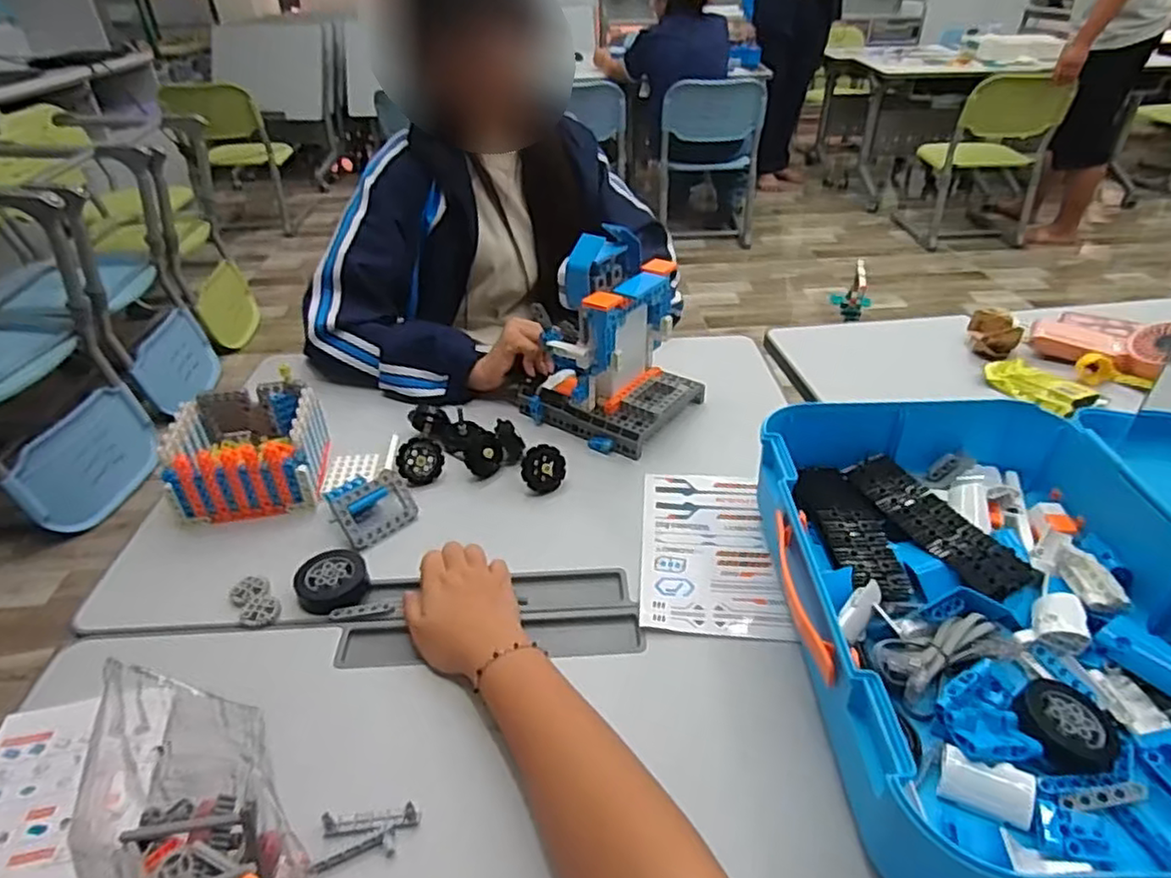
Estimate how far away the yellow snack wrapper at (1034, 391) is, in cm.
82.0
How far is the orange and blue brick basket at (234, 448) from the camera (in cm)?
70.0
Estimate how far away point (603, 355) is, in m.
0.689
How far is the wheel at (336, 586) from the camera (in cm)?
59.6
